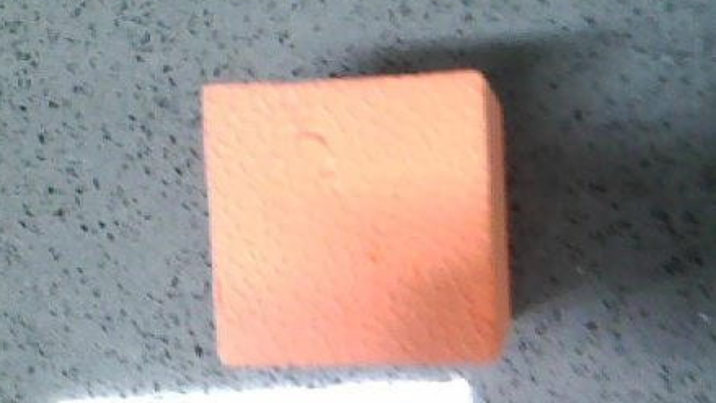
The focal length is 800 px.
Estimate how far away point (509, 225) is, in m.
0.226
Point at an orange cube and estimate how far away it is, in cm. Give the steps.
Position in the image: (358, 186)
Opposite edges: (350, 79), (366, 363)
Apparent span = sqrt((366 - 350)^2 + (363 - 79)^2) = 284 px
Actual span: about 5.9 cm
Distance = focal length * actual span / apparent span = 800 * 5.9 / 284 = 16.6 cm
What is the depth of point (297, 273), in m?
0.169
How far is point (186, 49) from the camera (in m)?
0.232
